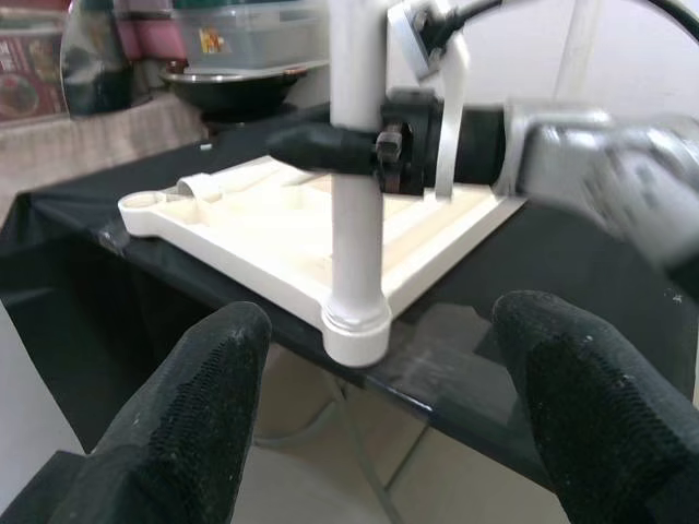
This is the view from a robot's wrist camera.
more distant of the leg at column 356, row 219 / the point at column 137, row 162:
The point at column 137, row 162.
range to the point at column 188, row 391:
66mm.
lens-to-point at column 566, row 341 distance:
76mm.
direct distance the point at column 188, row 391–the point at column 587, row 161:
224mm.
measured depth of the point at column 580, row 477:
70mm.
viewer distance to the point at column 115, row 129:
1050mm.
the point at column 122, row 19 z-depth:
1099mm.
